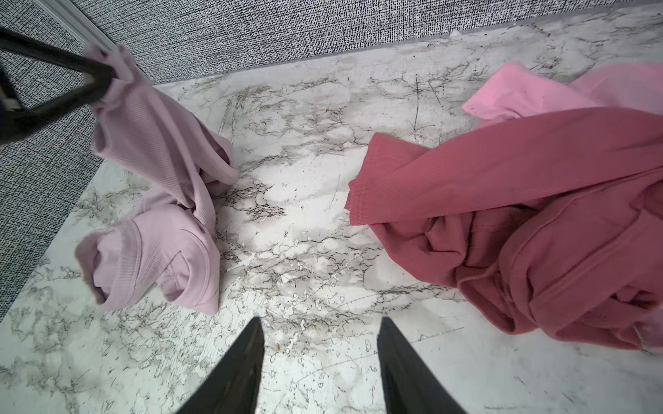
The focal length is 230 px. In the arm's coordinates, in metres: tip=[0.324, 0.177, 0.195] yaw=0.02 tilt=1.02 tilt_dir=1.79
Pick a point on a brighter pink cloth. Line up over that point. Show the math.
Brighter pink cloth: pixel (516, 94)
Spot straight below the gripper: (374, 336)
Offset right in the picture ~ 0.178 m
Offset up in the picture ~ 0.199 m
Picture right, in the arm's axes = (cos(yaw), sin(yaw)) = (cos(0.02), sin(0.02)) = (1.000, 0.020)
Picture up, in the arm's axes = (-sin(yaw), cos(yaw)) = (-0.020, 1.000)
Move = offset right * picture right + offset up * picture up = 0.178 * (1.000, 0.020) + 0.199 * (-0.020, 1.000) = (0.174, 0.203) m
Target = tip + move = (0.324, 0.177) + (0.174, 0.203) = (0.498, 0.380) m
Length of the move = sqrt(0.174**2 + 0.203**2) = 0.267 m
Lined up before moving (within 0.02 m)? 0.267 >= 0.02, so no
